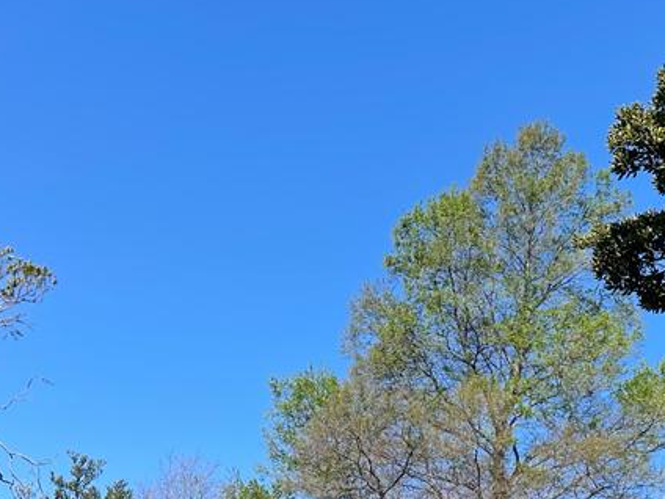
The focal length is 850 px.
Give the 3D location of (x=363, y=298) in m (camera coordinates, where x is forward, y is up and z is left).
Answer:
(16.12, -0.95, -0.64)

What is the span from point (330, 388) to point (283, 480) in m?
1.97

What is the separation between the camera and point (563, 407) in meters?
13.9

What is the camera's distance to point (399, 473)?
14295mm

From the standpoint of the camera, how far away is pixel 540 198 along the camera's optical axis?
15629 millimetres

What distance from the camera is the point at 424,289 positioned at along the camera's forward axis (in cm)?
1553

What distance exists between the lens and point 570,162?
51.6 ft

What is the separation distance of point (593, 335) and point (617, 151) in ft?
22.6

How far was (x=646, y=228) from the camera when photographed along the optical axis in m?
7.55

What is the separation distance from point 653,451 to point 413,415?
409 cm

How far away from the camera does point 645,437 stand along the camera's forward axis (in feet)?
43.6

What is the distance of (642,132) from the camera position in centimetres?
768

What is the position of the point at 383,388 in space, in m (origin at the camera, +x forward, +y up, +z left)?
(15.03, -2.48, -0.94)

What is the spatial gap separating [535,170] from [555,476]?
5834mm

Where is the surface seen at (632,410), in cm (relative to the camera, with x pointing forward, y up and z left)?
(1343, -269, -503)

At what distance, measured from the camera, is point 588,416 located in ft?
45.1
